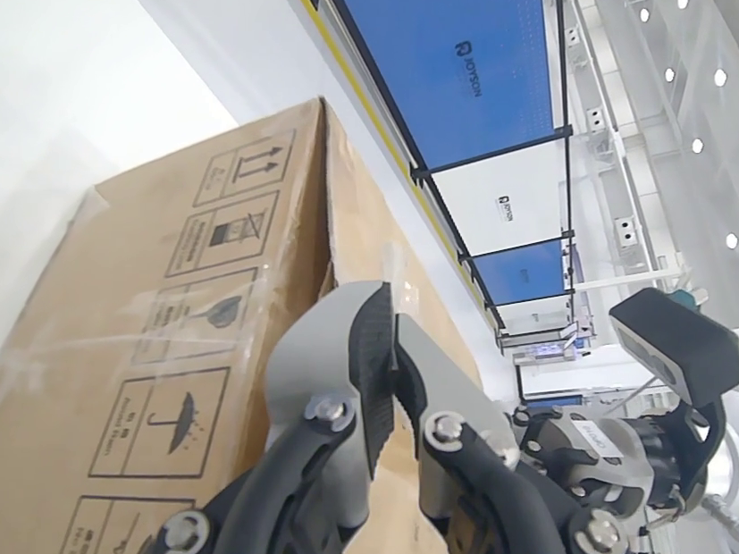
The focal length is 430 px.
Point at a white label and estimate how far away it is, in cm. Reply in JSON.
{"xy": [589, 430], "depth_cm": 27.3}
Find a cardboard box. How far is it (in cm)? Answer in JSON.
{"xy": [120, 407], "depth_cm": 14.0}
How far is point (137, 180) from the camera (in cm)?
22.3
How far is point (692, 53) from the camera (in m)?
7.124
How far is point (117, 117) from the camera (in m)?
0.273
